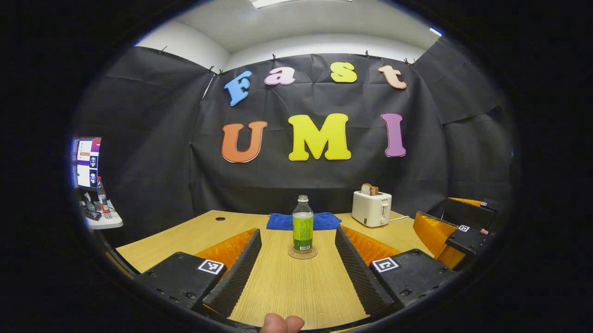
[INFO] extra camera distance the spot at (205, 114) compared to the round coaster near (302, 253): 49.4 centimetres
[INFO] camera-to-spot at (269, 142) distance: 81.1 centimetres
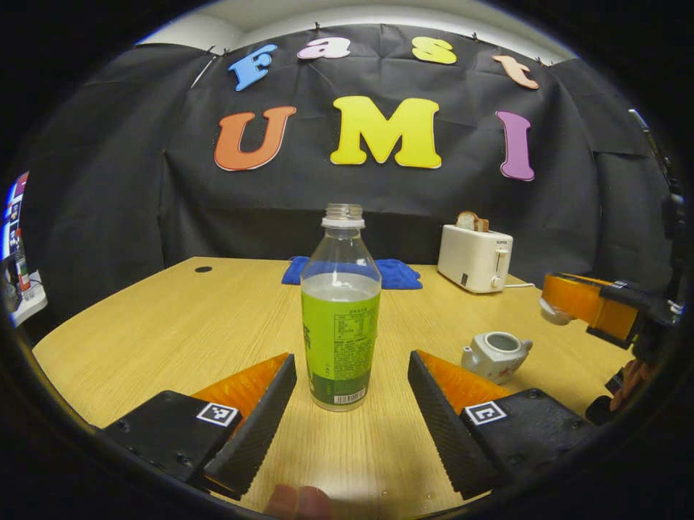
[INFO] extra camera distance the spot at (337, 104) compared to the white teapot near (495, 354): 41.6 centimetres
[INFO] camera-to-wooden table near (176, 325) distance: 27.9 centimetres
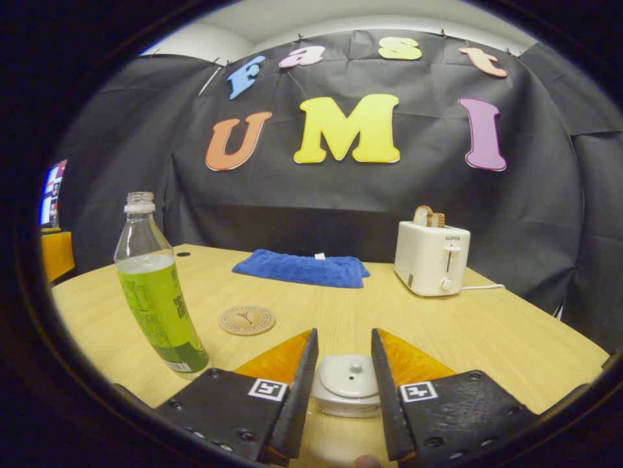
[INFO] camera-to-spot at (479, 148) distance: 43.5 centimetres
